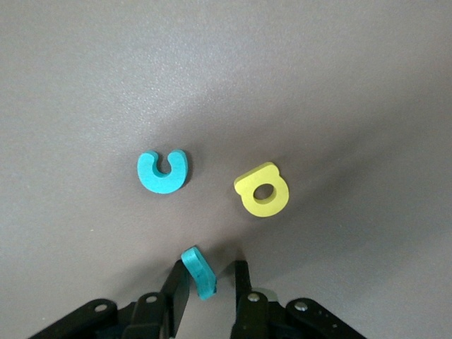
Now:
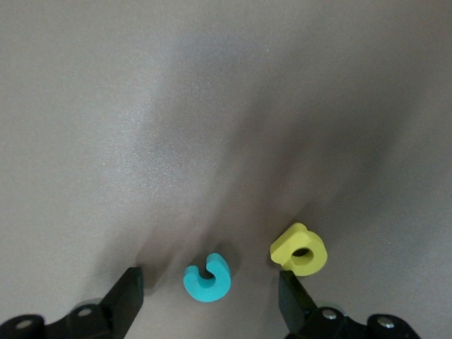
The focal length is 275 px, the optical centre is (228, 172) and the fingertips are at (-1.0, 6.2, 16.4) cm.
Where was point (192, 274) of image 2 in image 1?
[150, 156]
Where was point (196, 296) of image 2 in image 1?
[143, 180]
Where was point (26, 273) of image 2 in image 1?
out of view
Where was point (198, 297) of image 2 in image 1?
[144, 182]
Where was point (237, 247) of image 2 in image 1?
[205, 153]
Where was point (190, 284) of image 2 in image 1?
[143, 164]
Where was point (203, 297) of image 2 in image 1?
[148, 184]
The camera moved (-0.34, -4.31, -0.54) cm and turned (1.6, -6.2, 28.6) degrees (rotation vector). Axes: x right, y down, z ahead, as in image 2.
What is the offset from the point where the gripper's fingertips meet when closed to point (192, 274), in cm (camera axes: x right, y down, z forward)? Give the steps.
In image 1: (150, 156)
Lens distortion: small
With the camera's turn undone = (150, 156) rotated by (-1.6, 6.2, -28.6) degrees = (184, 195)
Parallax in y = 195 - 274 = -79 px
Pixels from centre = 195 - 172 = 23 px
Depth = (focal length × move down - pixels from centre × move ahead) / parallax = (275 × (-4.31) - 23 × (-0.54)) / (-79) = (-1185.25 - (-12.42)) / (-79) = -1172.83 / (-79) = 14.8 cm
Right of the camera = (x - centre x) × depth / focal length = (192 - 228) × 14.8 / 275 = -1.9 cm
Down from the camera = (y - centre y) × depth / focal length = (274 - 172) × 14.8 / 275 = 5.5 cm
Offset = (right, down, depth) - fingertips = (-1.9, 5.5, 14.8) - (-1.0, 6.2, 16.4) = (-0.9, -0.7, -1.6) cm
Between the fingers? yes
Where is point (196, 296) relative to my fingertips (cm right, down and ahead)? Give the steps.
In image 1: (143, 180)
Lens distortion: small
With the camera's turn undone = (143, 180) rotated by (-1.6, 6.2, -28.6) degrees = (189, 219)
Parallax in y = 219 - 296 = -77 px
Pixels from centre = 219 - 172 = 47 px
Depth = (focal length × move down - pixels from centre × move ahead) / parallax = (275 × (-4.31) - 47 × (-0.54)) / (-77) = (-1185.25 - (-25.38)) / (-77) = -1159.87 / (-77) = 15.1 cm
Right of the camera = (x - centre x) × depth / focal length = (196 - 228) × 15.1 / 275 = -1.8 cm
Down from the camera = (y - centre y) × depth / focal length = (296 - 172) × 15.1 / 275 = 6.8 cm
Offset = (right, down, depth) - fingertips = (-1.8, 6.8, 15.1) - (-1.0, 6.2, 16.4) = (-0.8, 0.6, -1.3) cm
Between the fingers? yes
